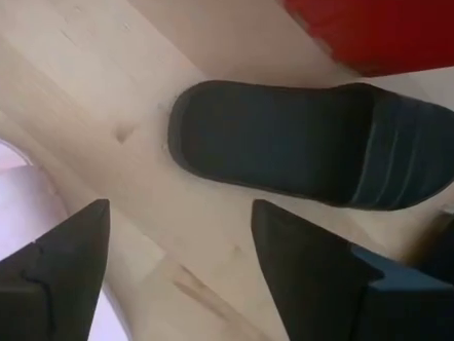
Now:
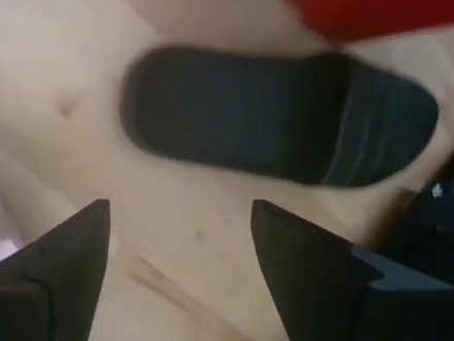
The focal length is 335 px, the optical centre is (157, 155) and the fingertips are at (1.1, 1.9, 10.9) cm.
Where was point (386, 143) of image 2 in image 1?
[415, 166]
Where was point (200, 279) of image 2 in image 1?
[238, 291]
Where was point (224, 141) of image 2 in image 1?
[258, 164]
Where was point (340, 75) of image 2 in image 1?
[366, 102]
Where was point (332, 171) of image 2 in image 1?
[359, 191]
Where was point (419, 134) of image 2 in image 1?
[452, 156]
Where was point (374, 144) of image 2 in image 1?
[402, 167]
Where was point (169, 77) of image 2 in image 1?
[210, 107]
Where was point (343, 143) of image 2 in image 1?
[370, 166]
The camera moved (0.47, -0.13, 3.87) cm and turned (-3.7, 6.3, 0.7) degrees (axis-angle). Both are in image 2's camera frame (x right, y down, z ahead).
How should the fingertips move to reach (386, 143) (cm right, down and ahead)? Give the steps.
Same point in image 1: (415, 166)
Lens distortion: small
Without the rotation = (415, 166) rotated by (3.7, -6.3, -0.7) degrees = (361, 142)
Disparity in x = 361 - 386 = -25 px
Pixels from centre = 361 - 157 = 204 px
Depth = (focal length × move right - pixels from centre × move ahead) / disparity = (335 × 0.47 - 204 × 3.87) / (-25) = (157.45 - 789.48) / (-25) = -632.03 / (-25) = 25.3 cm
Right of the camera ≈ 17.5 cm
Down from the camera ≈ -0.9 cm
Offset = (right, down, depth) - fingertips = (17.5, -0.9, 25.3) - (1.1, 1.9, 10.9) = (16.4, -2.8, 14.4) cm
Would the fingertips close on that exact spot? no
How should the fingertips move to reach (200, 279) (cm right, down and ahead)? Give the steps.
Same point in image 1: (238, 291)
Lens distortion: small
Without the rotation = (238, 291) rotated by (3.7, -6.3, -0.7) degrees = (200, 263)
Disparity in y = 263 - 279 = -16 px
Pixels from centre = 263 - 155 = 108 px
Depth = (focal length × move down - pixels from centre × move ahead) / disparity = (335 × (-0.13) - 108 × 3.87) / (-16) = (-43.55 - 417.96) / (-16) = -461.51 / (-16) = 28.8 cm
Right of the camera = (x - centre x) × depth / focal length = (200 - 157) × 28.8 / 335 = 3.7 cm
Down from the camera = (y - centre y) × depth / focal length = (279 - 155) × 28.8 / 335 = 10.7 cm
Offset = (right, down, depth) - fingertips = (3.7, 10.7, 28.8) - (1.1, 1.9, 10.9) = (2.6, 8.8, 17.9) cm
Would the fingertips close on that exact spot? no
